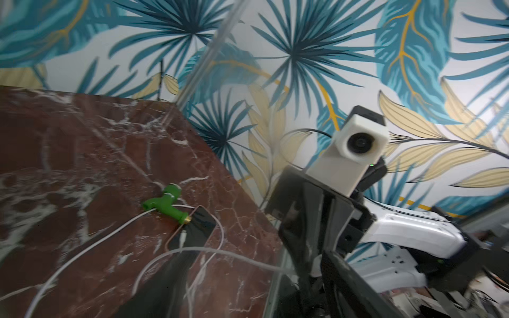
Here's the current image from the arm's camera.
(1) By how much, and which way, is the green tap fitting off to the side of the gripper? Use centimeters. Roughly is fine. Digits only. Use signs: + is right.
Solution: -21
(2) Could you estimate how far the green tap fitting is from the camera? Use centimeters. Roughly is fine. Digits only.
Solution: 41
